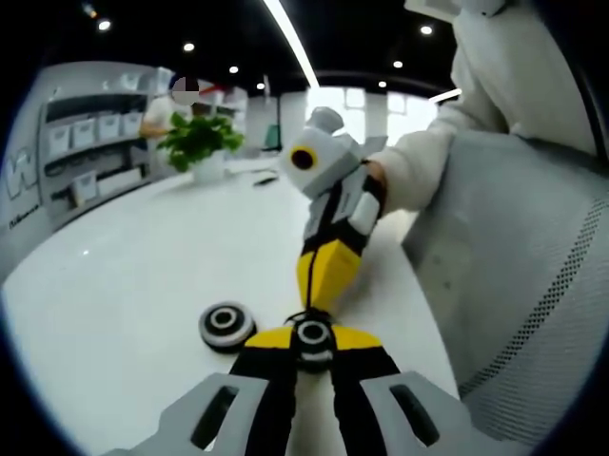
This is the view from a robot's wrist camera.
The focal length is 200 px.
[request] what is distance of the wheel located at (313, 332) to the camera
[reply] The wheel located at (313, 332) sits about 4.8 inches away.
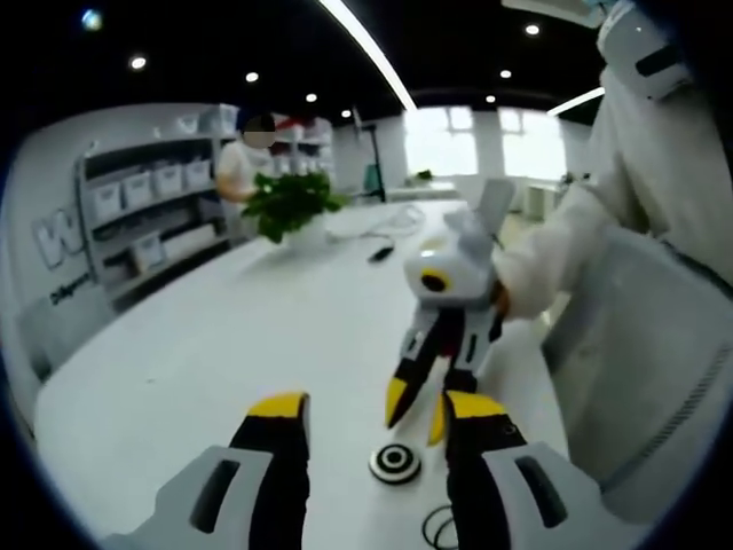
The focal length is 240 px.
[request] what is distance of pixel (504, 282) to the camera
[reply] Pixel (504, 282) sits about 9.3 inches away.
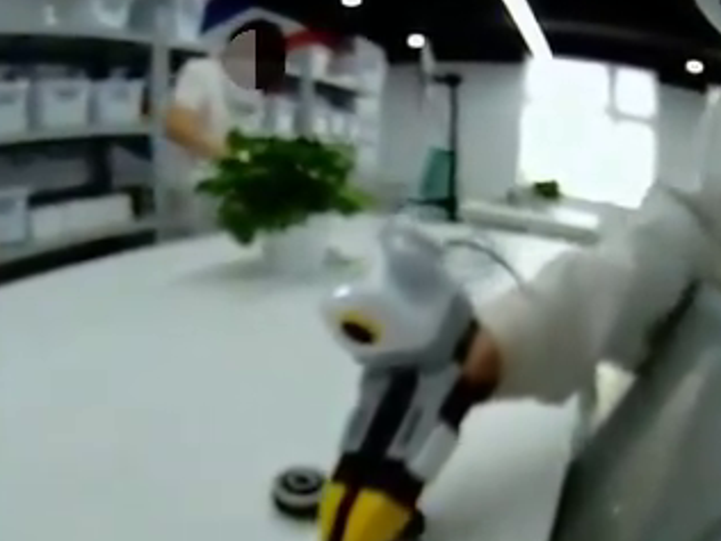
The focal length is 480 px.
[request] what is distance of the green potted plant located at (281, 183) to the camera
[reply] The green potted plant located at (281, 183) sits about 36.4 inches away.
